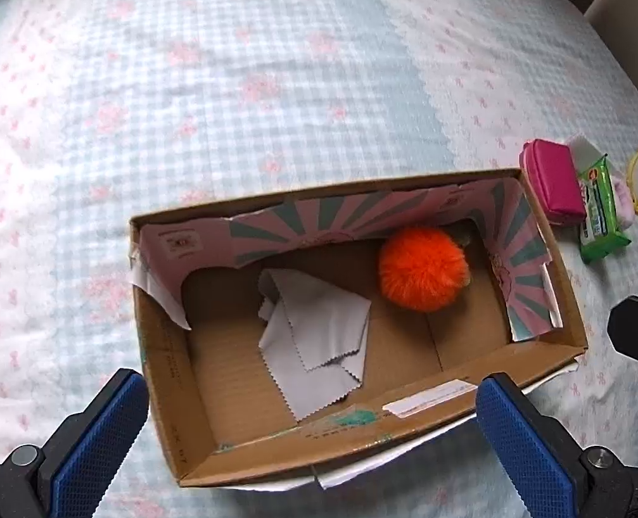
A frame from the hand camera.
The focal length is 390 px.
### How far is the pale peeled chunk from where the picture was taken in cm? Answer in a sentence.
I can't spot any pale peeled chunk.

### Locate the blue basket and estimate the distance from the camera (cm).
I can't answer that: there isn't a blue basket in the photo.

### Is there an orange pom-pom in this image? (Y/N)
Y

### Find the distance between the grey cloth and the camera. (in cm) Tell me briefly.
About 32.6 cm from the camera.

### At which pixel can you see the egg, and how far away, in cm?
I can't spot any egg.

